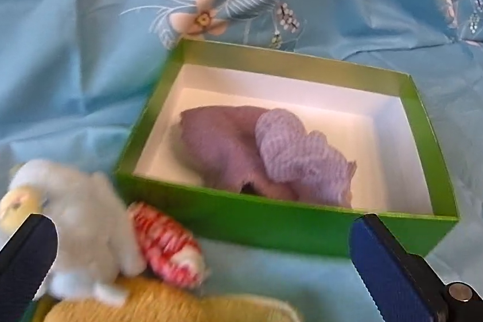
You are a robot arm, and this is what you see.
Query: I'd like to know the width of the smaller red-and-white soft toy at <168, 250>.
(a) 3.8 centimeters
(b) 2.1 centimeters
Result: a
